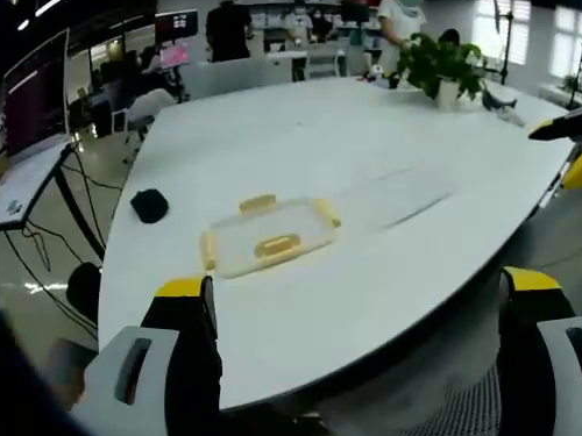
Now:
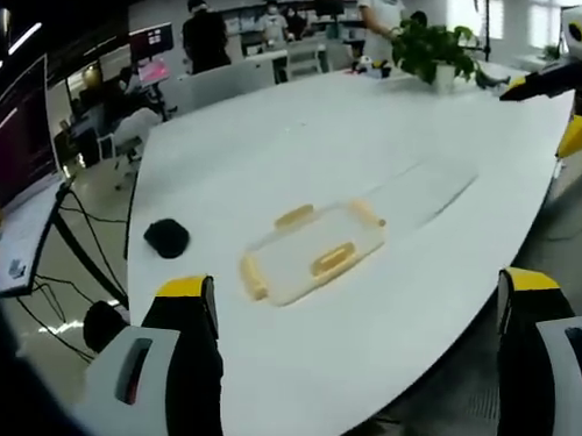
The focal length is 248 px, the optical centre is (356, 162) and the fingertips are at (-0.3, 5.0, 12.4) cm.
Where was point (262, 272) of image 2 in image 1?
[216, 246]
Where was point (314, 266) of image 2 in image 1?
[258, 249]
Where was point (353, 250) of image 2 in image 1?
[298, 242]
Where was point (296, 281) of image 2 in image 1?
[243, 260]
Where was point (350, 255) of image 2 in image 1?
[296, 245]
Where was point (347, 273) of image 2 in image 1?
[291, 262]
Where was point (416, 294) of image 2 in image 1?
[350, 294]
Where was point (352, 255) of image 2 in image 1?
[297, 245]
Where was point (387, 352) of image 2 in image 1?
[305, 340]
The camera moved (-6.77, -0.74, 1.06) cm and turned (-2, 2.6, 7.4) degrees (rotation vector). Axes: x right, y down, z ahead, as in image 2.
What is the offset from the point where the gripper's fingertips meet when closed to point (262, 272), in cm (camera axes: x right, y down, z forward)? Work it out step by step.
In image 1: (216, 246)
Lens distortion: too large to triangulate
Depth by eye ≈ 28.0 cm
Right of the camera ≈ -12.1 cm
Down from the camera ≈ 14.1 cm
From the fingertips = (right, down, depth) − fingertips = (-12.1, 14.1, 28.0) − (-0.3, 5.0, 12.4) = (-11.8, 9.1, 15.6) cm
Between the fingers? no
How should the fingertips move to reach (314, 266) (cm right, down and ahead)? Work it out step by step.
In image 1: (258, 249)
Lens distortion: too large to triangulate
Depth by eye ≈ 25.9 cm
Right of the camera ≈ -4.7 cm
Down from the camera ≈ 11.7 cm
From the fingertips = (right, down, depth) − fingertips = (-4.7, 11.7, 25.9) − (-0.3, 5.0, 12.4) = (-4.4, 6.7, 13.5) cm
Between the fingers? no
